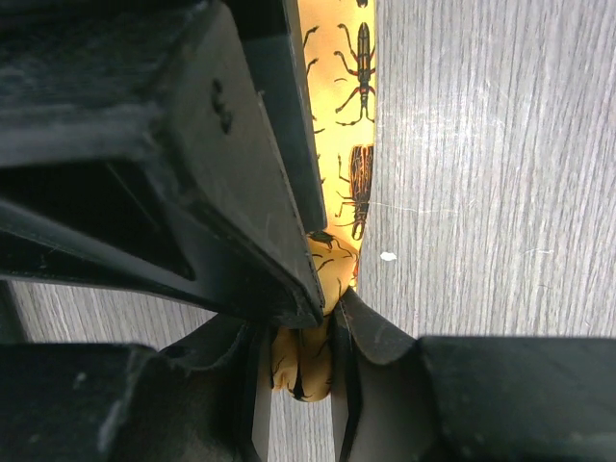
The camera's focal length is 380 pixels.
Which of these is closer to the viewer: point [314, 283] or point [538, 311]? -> point [314, 283]
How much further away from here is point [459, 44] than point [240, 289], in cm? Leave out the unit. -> 6.2
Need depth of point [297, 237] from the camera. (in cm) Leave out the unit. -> 7.1
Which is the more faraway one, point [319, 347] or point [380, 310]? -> point [380, 310]
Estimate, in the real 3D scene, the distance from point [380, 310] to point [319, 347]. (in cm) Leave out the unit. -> 4.9
